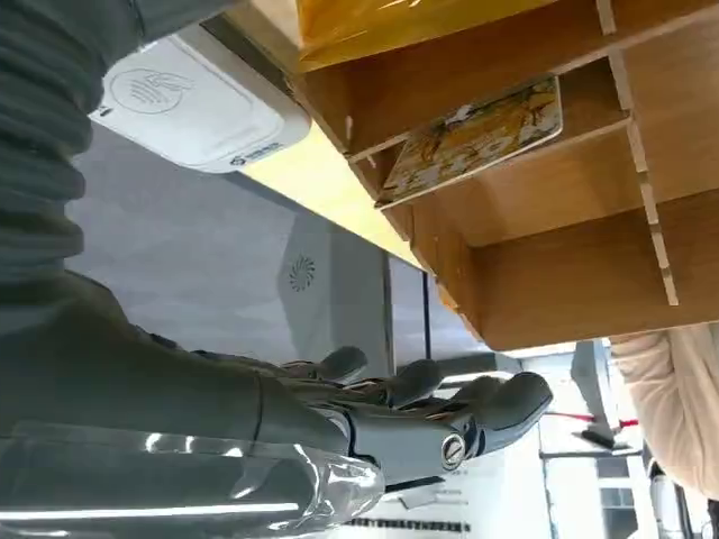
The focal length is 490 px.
Is the gap between the camera and the surface at (x=646, y=303) smaller than 480 mm?
Answer:
yep
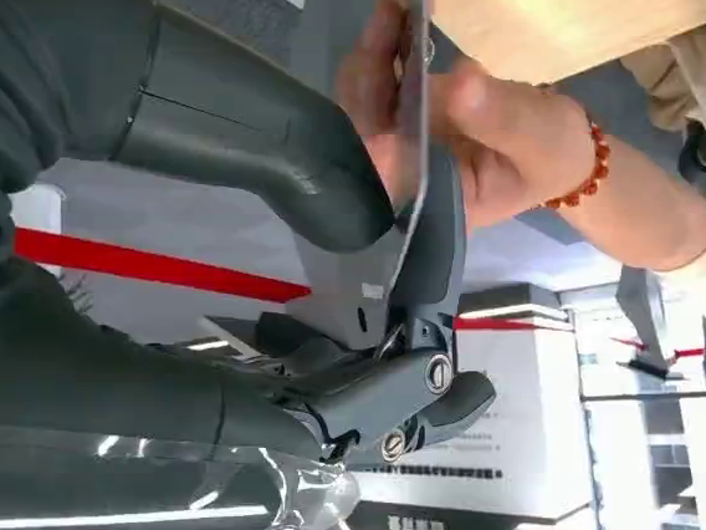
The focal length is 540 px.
Is the gap between the camera and the surface at (x=333, y=317) smaller than 2000 mm?
Answer:
yep
